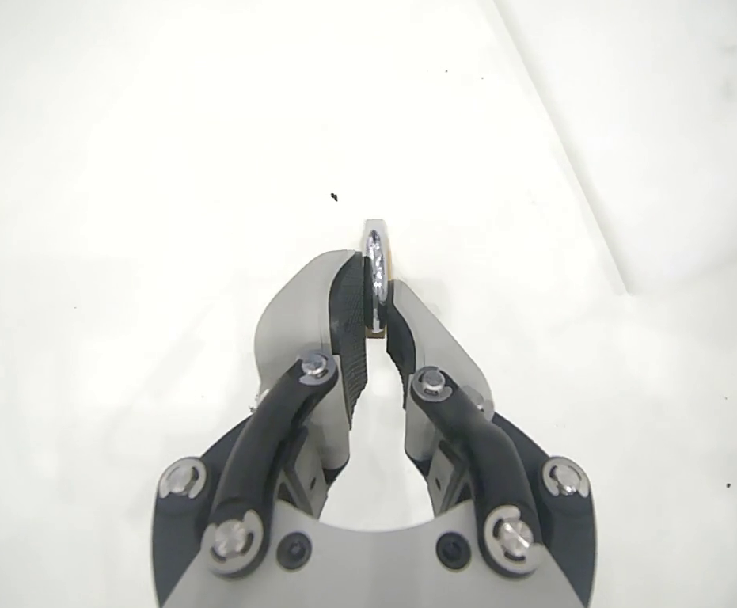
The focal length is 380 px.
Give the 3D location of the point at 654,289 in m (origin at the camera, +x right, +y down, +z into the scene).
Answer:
(0.139, -0.007, 0.175)

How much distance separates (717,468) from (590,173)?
164mm

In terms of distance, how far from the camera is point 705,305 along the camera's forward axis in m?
0.175

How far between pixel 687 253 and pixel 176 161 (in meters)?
0.248

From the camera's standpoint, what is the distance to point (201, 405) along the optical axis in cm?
17.5

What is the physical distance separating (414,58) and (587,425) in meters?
0.193

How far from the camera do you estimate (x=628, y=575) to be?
18.1 centimetres

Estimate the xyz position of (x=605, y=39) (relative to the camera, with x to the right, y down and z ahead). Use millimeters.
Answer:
(116, -130, 170)

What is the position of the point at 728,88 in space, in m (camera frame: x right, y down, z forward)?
(0.184, -0.110, 0.170)

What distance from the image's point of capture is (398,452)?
0.581ft

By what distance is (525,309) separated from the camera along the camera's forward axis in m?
0.175

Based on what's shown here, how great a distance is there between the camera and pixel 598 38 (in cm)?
17.0

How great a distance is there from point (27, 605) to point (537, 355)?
276 mm

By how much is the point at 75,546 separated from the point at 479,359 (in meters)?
0.210

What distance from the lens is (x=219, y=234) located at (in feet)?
0.567

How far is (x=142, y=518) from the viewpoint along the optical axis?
0.177 m

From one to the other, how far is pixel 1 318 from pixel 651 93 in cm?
32.9

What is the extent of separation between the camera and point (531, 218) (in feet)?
0.569
